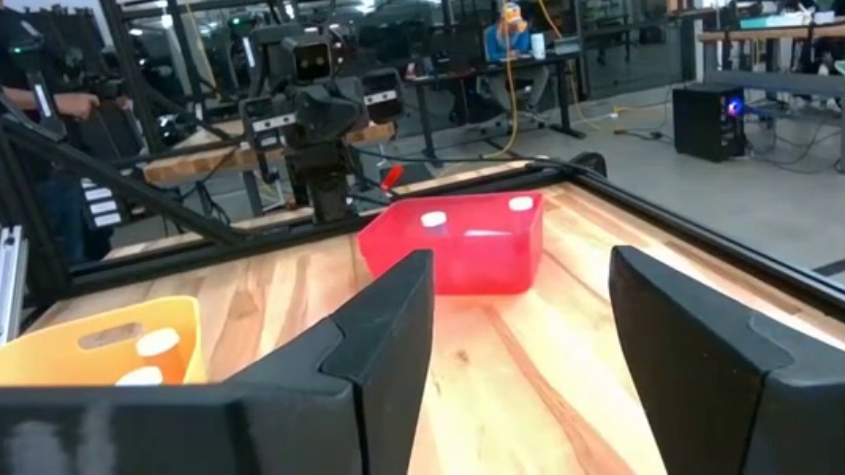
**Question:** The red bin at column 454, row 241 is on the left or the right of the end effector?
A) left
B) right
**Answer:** A)

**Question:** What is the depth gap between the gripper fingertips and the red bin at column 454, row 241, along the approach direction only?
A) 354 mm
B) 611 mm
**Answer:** A)

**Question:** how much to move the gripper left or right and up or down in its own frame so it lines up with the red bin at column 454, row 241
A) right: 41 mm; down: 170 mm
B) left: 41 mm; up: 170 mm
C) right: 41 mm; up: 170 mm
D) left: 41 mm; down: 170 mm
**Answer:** D)

